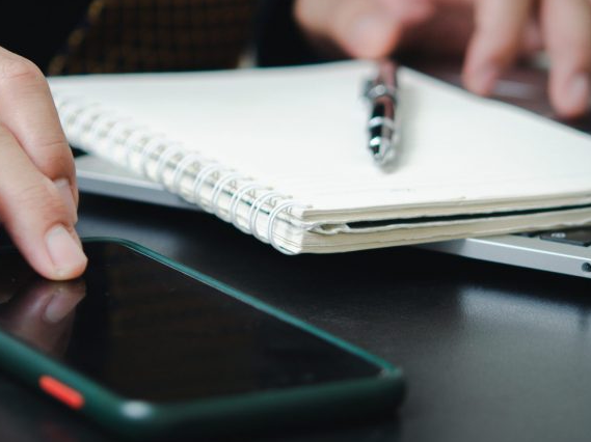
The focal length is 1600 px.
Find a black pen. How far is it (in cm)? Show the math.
Position in the image: (382, 112)
Edges: (381, 165), (383, 59)
Apparent span = sqrt((383 - 381)^2 + (165 - 59)^2) = 106 px
Real span ≈ 3.6 cm
Distance from the camera = focal length * real span / apparent span = 1600 * 3.6 / 106 = 54.3 cm
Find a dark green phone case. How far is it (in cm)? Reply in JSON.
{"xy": [157, 412], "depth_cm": 36.6}
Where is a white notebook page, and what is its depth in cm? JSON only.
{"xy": [332, 142], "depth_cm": 54.5}
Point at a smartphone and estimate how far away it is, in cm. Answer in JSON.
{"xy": [143, 341], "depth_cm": 39.6}
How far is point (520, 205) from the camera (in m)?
0.48
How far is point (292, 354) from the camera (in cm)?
39.2
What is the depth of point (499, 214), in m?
0.48
